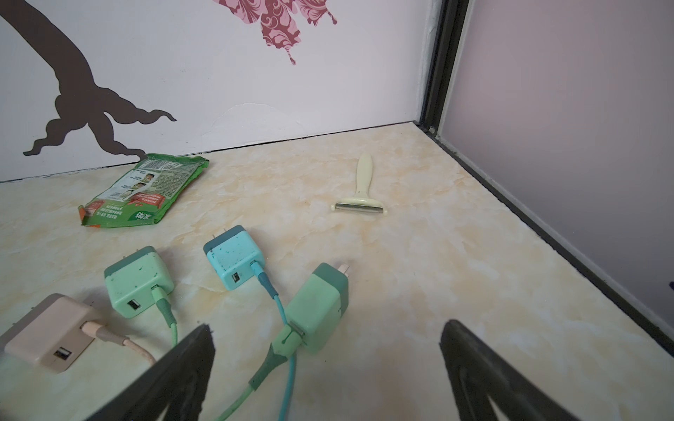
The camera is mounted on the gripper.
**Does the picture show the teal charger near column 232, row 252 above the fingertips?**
Yes.

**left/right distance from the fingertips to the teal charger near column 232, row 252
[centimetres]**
8.4 centimetres to the left.

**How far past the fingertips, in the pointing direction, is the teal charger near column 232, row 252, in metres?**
It's 0.111 metres.

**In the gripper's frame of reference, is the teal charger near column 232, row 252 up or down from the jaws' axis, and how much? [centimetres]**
Move the gripper 4.9 centimetres down.

